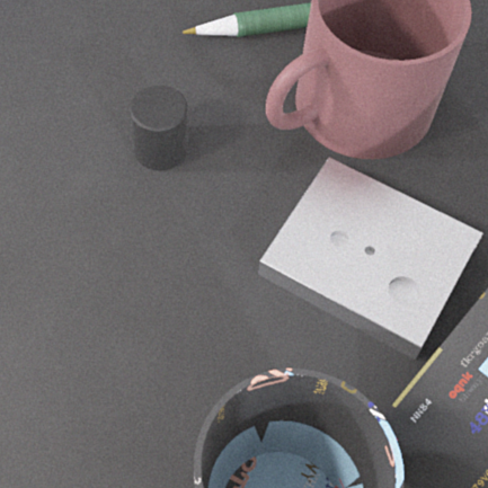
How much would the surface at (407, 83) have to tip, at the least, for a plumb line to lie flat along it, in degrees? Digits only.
0
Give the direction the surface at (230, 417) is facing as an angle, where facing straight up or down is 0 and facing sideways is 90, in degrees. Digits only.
86
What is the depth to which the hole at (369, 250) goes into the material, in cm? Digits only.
0.5
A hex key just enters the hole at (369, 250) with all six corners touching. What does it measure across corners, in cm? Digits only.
0.6
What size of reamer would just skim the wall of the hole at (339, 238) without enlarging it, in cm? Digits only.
1.1
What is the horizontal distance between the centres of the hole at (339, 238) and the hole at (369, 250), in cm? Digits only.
1.9
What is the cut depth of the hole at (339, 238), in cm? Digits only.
0.4
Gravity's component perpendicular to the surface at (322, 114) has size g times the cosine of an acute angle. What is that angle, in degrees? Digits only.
90
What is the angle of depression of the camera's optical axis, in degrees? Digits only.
61
